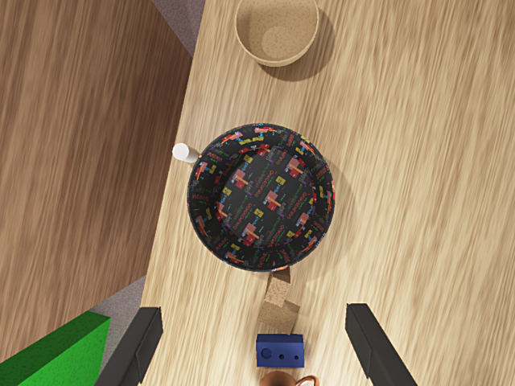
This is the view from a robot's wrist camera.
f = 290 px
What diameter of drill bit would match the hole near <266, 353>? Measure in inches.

~0.8 in

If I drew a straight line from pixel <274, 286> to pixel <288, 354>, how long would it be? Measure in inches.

~6.3 in

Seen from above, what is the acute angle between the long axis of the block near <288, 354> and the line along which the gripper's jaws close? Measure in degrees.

~2 degrees

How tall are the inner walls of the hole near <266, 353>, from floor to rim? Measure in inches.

~0.3 in

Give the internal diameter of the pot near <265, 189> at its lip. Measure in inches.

~8.7 in

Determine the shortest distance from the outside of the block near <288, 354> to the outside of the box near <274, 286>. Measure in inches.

~3.6 in

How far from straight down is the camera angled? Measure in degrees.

~6 degrees

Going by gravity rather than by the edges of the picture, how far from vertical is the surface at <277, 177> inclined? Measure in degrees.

~90 degrees

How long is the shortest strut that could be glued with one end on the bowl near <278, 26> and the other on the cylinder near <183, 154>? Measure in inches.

~7.1 in

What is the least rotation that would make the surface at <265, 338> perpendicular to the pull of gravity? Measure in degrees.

~88 degrees

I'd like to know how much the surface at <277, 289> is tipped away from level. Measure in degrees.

~0 degrees

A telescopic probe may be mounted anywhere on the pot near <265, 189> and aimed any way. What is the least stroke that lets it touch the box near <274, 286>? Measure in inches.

~0.3 in

